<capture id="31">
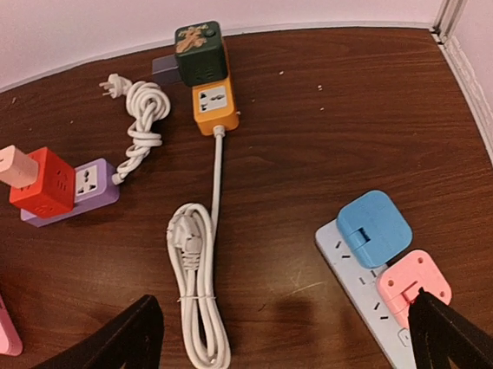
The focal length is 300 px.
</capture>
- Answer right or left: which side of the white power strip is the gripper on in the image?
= left
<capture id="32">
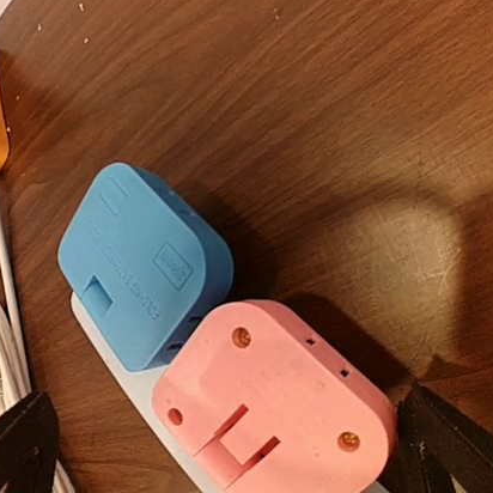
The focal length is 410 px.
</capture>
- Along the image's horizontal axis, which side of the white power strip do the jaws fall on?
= right
